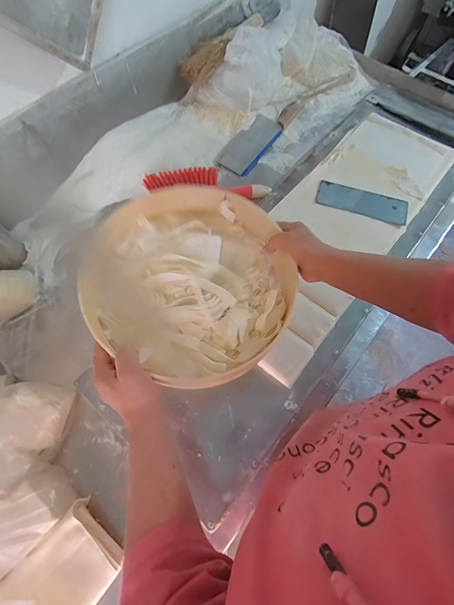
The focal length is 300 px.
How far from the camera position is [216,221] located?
49.1 centimetres

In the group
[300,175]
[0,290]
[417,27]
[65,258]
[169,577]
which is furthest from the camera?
[417,27]

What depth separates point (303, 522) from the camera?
8.77 inches

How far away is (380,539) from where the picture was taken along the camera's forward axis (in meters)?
0.167

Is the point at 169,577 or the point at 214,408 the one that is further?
the point at 214,408

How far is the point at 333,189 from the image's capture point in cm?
69.8

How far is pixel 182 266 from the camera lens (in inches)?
16.85

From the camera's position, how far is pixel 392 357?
4.978 ft

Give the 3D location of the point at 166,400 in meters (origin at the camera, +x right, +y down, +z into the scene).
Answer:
(-0.110, 0.179, 0.542)

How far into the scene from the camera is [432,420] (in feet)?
0.708

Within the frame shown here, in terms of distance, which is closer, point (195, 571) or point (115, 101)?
point (195, 571)

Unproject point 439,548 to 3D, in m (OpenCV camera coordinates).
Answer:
(0.101, 0.117, 0.140)

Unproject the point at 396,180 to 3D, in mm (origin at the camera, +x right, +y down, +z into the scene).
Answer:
(413, -297, 719)

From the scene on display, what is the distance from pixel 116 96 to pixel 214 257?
575 millimetres

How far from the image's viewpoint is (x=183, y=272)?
424 mm

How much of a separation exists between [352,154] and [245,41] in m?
0.435

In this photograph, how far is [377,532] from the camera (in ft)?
0.565

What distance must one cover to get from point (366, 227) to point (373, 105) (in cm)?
53.2

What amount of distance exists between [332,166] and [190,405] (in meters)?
0.663

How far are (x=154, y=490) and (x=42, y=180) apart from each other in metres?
0.732

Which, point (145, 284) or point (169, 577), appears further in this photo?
point (145, 284)

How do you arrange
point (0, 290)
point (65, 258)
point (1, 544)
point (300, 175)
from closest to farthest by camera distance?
point (1, 544) < point (0, 290) < point (65, 258) < point (300, 175)

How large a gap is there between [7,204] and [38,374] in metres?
0.413
